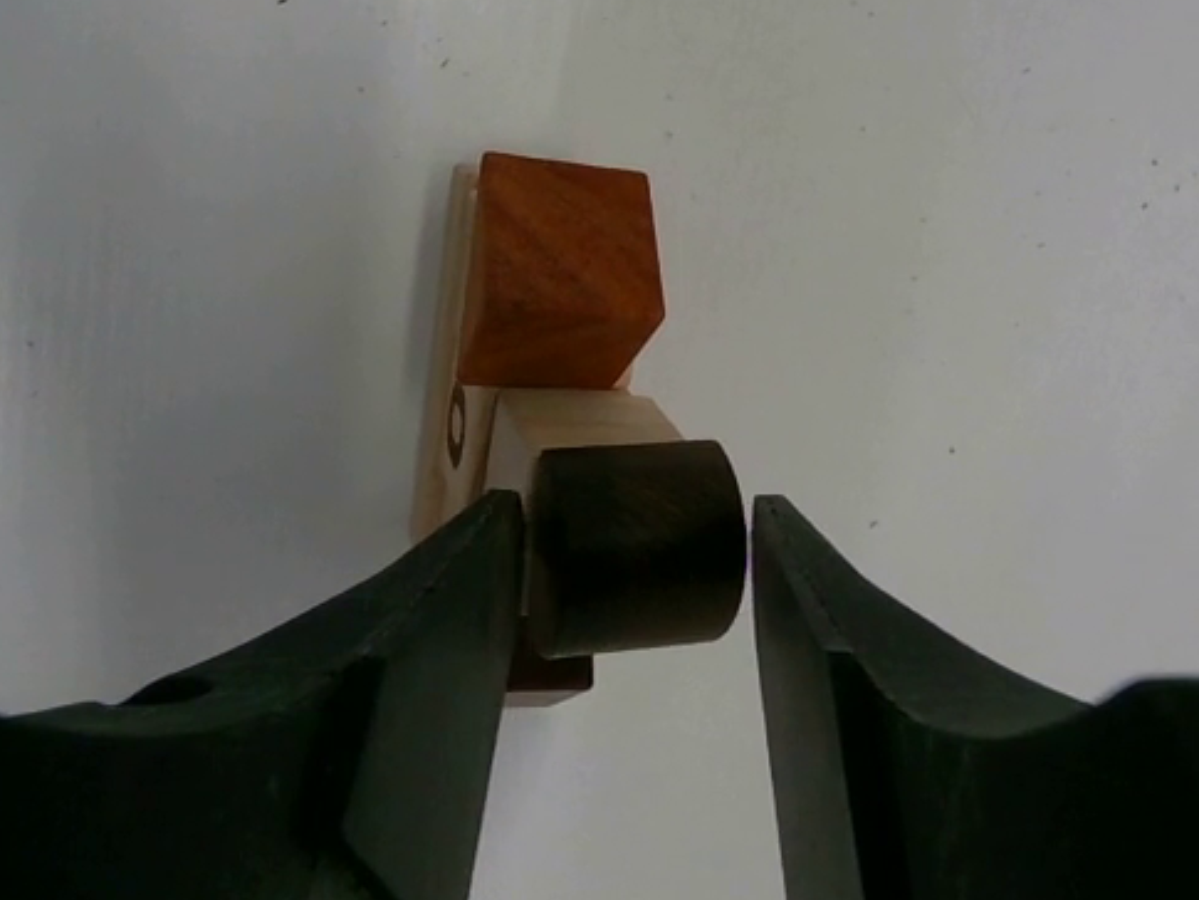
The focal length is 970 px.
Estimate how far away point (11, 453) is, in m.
0.193
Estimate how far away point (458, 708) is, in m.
0.104
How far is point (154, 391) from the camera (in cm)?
19.8
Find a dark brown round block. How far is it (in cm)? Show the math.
Location: (636, 525)
Opposite edges: (627, 446), (643, 646)
Size in pixels = √((643 − 627)² + (646 − 446)²) = 201 px
True size ≈ 3.0 cm
Depth = focal length × true size / size in pixels = 970 × 3.0 / 201 = 14.5 cm
